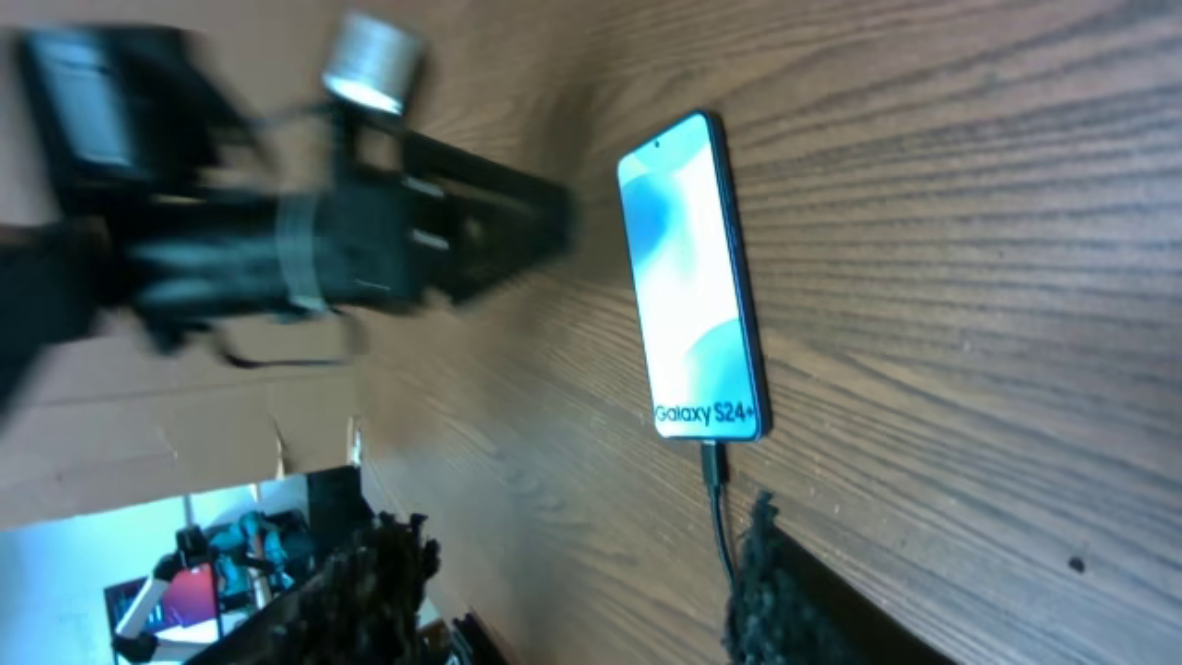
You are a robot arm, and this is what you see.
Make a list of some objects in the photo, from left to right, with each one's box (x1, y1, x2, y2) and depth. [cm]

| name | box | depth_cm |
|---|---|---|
| smartphone | [617, 111, 770, 441] | 29.6 |
| black charging cable | [702, 440, 735, 593] | 29.9 |

